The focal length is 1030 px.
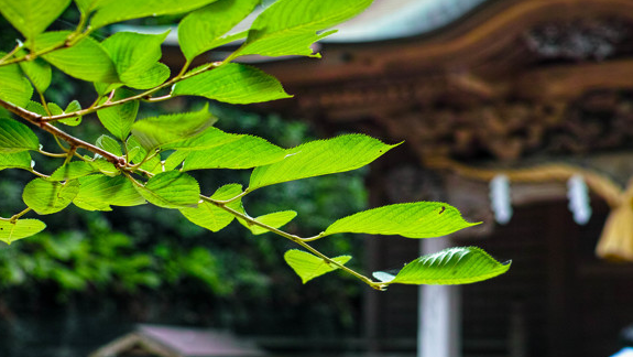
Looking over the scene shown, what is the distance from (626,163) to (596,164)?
0.25 m

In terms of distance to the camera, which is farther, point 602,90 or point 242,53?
point 602,90

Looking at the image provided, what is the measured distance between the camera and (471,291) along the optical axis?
1163 centimetres

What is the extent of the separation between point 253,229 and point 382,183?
9.55 metres

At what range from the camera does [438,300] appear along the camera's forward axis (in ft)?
28.5

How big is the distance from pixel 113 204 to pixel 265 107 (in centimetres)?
813

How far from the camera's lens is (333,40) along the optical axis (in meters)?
7.82

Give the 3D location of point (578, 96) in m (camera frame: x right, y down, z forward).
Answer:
(2.09, -0.65, 8.14)

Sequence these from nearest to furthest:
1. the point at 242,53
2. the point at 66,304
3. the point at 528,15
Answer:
the point at 242,53 → the point at 528,15 → the point at 66,304

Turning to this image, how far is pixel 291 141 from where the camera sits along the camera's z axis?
15.3m

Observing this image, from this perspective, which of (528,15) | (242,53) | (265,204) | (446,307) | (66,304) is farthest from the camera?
(265,204)

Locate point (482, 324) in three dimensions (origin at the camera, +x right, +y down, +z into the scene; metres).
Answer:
(1.88, 1.65, 11.60)

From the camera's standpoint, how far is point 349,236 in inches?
601

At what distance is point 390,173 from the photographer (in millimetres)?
9198

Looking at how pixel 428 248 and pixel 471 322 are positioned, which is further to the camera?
pixel 471 322

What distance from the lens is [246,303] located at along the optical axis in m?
12.8

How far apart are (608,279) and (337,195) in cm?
505

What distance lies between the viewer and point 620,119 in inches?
320

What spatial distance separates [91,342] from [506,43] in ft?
19.0

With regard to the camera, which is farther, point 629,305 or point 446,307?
point 629,305

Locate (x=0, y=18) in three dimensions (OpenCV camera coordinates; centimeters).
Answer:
(-296, -150, 996)

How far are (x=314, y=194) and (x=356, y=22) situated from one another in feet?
21.9

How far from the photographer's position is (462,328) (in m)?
11.8
